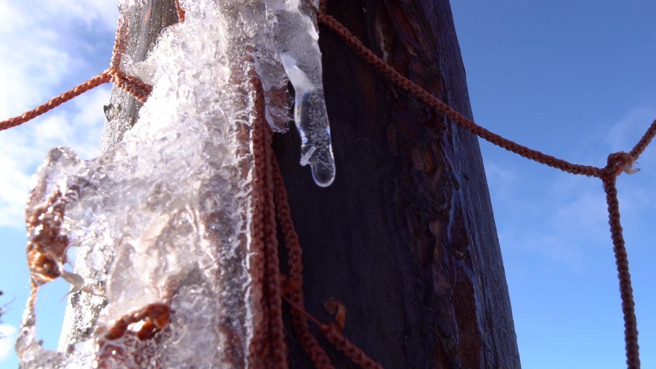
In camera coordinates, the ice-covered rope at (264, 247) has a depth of 30cm.
